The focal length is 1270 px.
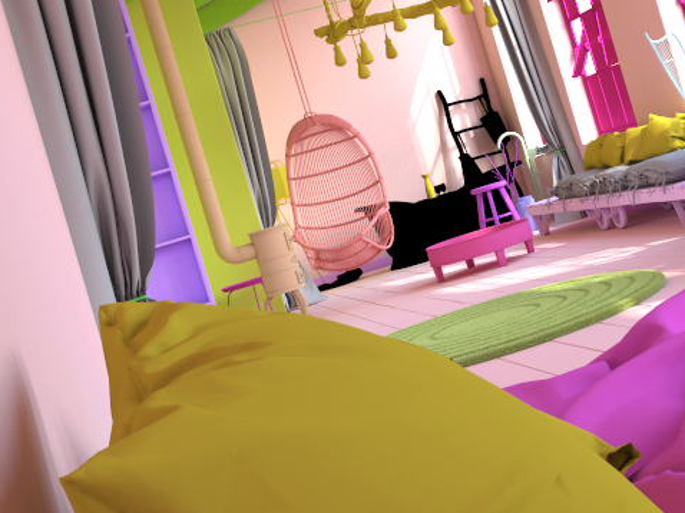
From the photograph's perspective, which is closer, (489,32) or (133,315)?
(133,315)

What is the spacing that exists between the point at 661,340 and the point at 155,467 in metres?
1.83

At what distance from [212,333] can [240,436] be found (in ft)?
1.56

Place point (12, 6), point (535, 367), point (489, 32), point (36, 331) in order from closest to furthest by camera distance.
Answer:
point (36, 331) < point (12, 6) < point (535, 367) < point (489, 32)

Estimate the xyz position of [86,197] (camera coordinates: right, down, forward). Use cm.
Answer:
(-79, -19, 400)

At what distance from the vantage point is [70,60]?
4.03 meters

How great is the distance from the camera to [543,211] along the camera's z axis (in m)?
11.5

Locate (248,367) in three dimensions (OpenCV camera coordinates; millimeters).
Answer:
(-75, 90, 1048)

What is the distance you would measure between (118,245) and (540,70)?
914 cm

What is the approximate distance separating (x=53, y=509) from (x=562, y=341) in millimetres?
4015

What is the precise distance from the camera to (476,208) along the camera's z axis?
13.2m

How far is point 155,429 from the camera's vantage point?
0.87m

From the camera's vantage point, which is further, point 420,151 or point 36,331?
point 420,151

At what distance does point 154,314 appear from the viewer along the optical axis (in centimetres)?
160

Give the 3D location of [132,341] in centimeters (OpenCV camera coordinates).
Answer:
(-25, 10, 157)

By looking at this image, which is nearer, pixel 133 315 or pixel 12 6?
pixel 133 315

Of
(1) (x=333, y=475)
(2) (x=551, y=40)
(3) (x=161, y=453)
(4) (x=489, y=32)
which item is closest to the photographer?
(3) (x=161, y=453)

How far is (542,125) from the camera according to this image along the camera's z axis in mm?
12733

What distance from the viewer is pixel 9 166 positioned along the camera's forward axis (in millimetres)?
2557

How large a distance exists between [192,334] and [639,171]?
8.13m

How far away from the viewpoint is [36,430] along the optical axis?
70.0 inches

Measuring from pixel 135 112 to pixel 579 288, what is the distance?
3.29 meters

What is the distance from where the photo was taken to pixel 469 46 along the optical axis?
1452 centimetres
